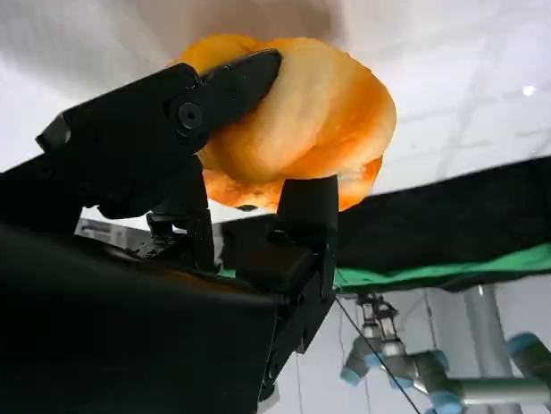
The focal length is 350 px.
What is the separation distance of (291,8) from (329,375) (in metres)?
1.85

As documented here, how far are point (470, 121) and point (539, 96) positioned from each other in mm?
47

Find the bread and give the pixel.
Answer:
(301, 119)

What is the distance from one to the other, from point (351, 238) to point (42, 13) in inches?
28.40

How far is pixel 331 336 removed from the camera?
5.788 feet

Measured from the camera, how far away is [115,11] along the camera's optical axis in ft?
0.46

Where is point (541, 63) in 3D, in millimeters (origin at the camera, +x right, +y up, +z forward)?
(162, 88, 211)

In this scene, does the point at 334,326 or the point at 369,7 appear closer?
the point at 369,7

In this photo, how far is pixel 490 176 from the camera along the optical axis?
703 millimetres

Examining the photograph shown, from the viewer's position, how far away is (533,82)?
23.3 cm

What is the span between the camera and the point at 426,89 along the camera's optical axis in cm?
22.9

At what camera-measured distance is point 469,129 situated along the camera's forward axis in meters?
0.30

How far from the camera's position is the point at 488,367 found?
149.5cm

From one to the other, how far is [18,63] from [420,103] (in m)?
0.24

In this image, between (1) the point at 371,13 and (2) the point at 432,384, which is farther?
(2) the point at 432,384

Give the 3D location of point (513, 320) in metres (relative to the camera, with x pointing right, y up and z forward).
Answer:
(1.134, -0.541, 1.631)

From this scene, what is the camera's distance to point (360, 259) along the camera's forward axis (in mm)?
802

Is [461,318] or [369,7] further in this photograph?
[461,318]
